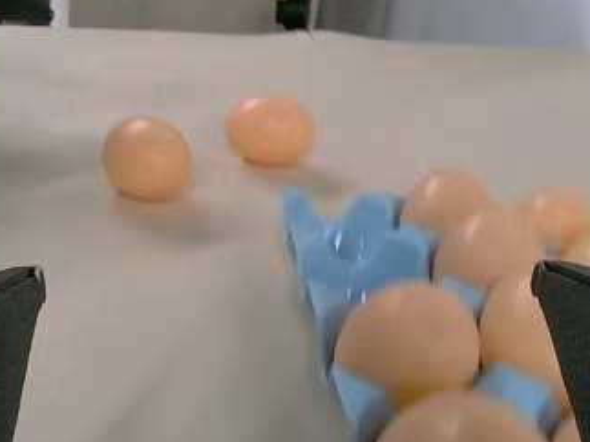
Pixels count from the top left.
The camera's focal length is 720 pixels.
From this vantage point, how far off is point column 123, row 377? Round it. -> 0.24 m, roughly.
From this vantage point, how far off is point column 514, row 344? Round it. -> 0.22 m, roughly.
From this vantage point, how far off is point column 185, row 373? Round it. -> 0.24 m, roughly.
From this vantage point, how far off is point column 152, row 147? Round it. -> 0.34 m, roughly.
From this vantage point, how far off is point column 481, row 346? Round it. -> 0.22 m, roughly.
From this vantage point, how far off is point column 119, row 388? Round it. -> 0.23 m, roughly.
